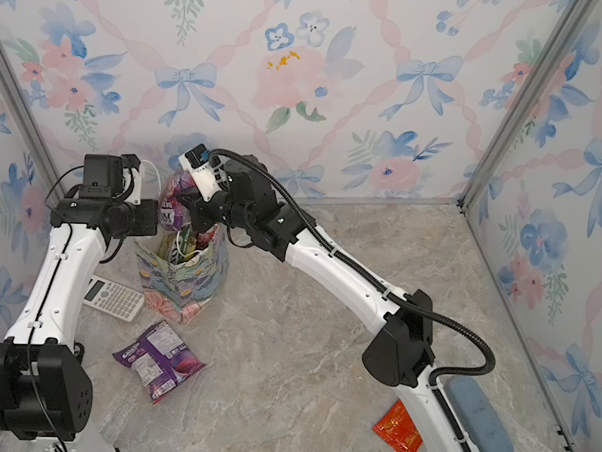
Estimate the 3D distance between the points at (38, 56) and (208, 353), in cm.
76.0
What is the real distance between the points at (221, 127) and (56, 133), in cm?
42.7
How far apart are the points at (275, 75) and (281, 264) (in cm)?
45.9
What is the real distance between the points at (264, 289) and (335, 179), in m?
0.409
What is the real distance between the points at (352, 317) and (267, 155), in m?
0.487
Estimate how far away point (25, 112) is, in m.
1.010
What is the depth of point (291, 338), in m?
0.960
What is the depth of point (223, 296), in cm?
102.8
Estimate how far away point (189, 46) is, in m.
0.927
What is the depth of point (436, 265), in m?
1.094
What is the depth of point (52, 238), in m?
0.555
